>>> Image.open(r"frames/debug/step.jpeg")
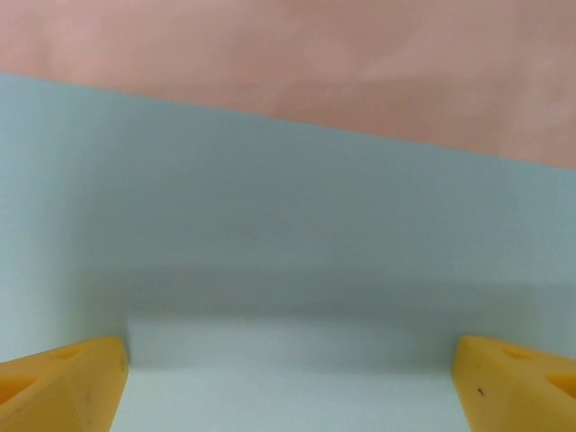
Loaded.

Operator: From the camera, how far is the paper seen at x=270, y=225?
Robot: Around 87 mm.
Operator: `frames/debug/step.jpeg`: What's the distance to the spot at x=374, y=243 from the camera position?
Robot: Around 87 mm.
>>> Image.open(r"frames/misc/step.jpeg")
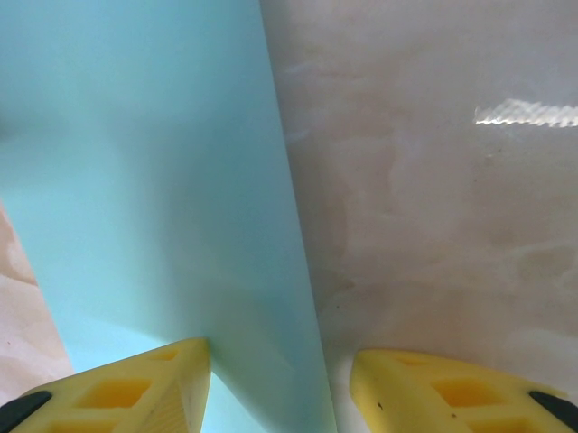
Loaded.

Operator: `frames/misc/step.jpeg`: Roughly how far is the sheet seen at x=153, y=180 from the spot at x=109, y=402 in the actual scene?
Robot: Around 46 mm.
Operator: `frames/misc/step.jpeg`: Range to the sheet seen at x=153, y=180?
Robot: Around 77 mm.
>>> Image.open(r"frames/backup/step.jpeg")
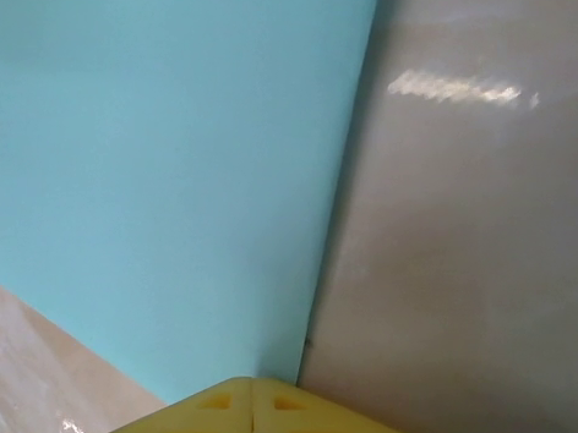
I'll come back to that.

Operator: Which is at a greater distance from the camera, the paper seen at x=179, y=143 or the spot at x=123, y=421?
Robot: The spot at x=123, y=421.
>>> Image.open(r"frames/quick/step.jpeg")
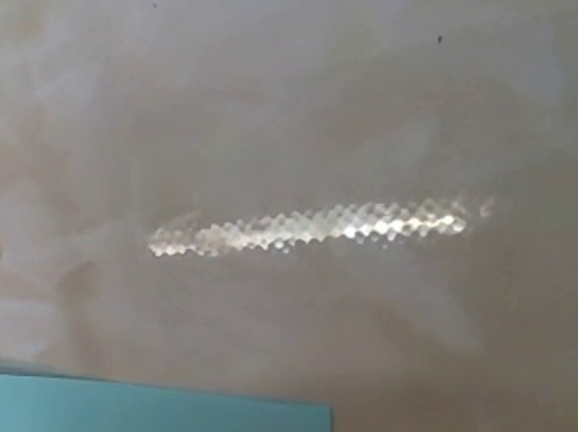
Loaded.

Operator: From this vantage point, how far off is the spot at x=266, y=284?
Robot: Around 86 mm.
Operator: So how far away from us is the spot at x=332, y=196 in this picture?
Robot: Around 82 mm.
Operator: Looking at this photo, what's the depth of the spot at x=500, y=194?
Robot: Around 76 mm.
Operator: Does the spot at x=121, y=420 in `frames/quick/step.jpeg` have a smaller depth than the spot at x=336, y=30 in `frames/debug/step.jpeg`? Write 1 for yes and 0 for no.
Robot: 0
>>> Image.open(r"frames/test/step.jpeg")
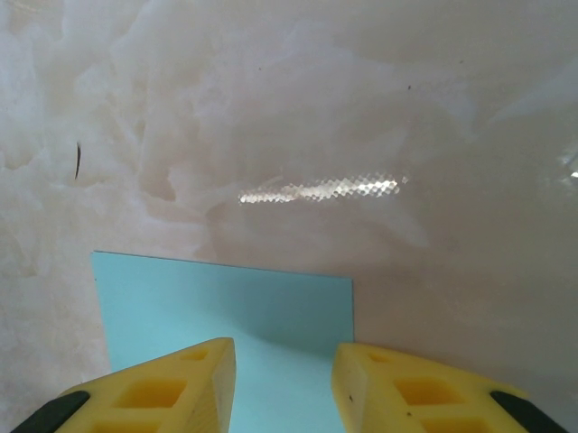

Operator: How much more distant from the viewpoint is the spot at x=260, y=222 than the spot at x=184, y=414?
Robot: Around 36 mm.
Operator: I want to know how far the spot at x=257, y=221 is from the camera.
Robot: Around 94 mm.
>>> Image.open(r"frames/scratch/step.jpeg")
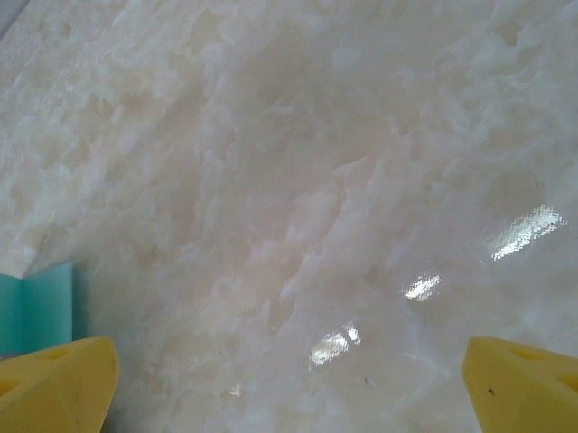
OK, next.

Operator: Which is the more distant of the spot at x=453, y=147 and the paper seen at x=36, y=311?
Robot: The paper seen at x=36, y=311.
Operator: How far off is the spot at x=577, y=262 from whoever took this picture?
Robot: Around 166 mm.
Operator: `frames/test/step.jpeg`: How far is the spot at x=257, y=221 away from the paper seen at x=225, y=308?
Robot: Around 30 mm.
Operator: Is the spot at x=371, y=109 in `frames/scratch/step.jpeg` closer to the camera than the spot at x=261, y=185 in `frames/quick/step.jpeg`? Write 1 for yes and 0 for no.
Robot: 0
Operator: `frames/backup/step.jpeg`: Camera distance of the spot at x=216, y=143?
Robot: Around 86 mm.
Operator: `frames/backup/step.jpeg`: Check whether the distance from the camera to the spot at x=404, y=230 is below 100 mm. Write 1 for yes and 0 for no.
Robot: 1
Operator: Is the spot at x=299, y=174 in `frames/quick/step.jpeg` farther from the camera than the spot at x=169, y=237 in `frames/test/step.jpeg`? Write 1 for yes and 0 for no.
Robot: 0
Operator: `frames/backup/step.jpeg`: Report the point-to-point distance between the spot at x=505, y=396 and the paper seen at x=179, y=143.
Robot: Around 68 mm.
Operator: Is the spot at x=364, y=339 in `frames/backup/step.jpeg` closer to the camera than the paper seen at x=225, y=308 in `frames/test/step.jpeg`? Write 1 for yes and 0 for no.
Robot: 1
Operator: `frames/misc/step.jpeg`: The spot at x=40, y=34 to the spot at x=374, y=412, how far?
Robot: Around 106 mm.
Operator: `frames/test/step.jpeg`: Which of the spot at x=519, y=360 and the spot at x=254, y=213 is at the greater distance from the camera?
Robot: The spot at x=254, y=213.
